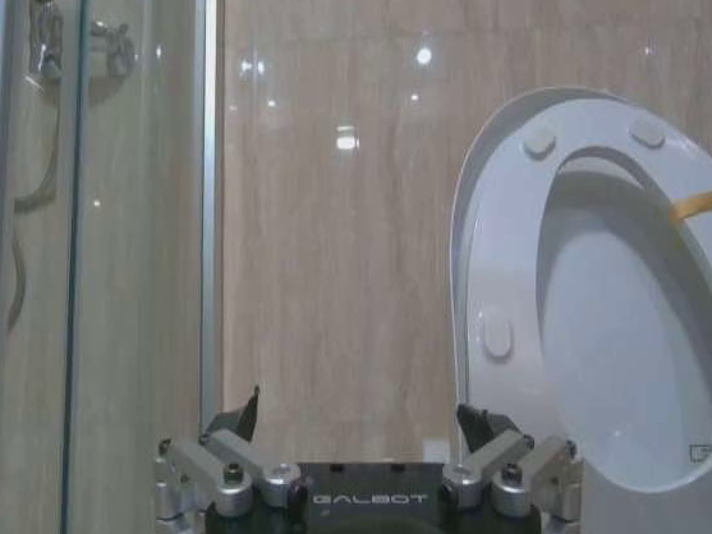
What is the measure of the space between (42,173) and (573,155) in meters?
0.615

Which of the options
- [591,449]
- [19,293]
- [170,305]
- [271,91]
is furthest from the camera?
[271,91]

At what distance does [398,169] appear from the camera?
33.61 inches

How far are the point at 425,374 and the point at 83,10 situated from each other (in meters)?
0.656

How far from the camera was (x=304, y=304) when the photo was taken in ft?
2.656

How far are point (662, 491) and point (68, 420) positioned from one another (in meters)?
0.604

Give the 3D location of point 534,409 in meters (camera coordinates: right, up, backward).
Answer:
(0.187, -0.113, -0.435)

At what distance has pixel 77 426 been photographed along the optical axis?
1.365 ft

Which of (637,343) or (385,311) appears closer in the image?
(637,343)

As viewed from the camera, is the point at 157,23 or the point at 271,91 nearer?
the point at 157,23

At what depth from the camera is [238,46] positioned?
2.994ft

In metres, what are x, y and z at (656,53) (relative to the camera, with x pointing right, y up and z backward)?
(0.608, 0.326, -0.862)

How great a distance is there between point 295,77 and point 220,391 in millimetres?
519

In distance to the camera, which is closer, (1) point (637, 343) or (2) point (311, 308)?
(1) point (637, 343)

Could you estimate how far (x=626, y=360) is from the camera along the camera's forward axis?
1.698 feet

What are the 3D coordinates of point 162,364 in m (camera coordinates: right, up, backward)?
(-0.311, -0.117, -0.644)

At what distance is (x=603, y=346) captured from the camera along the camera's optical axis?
0.523m

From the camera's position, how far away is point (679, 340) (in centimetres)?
51.8

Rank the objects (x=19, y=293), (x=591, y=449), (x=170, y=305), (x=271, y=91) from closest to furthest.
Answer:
(x=19, y=293), (x=591, y=449), (x=170, y=305), (x=271, y=91)

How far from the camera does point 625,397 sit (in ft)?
1.661

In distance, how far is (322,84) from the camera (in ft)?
2.937

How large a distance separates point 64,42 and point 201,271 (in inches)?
14.63

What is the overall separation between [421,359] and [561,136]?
38.0cm
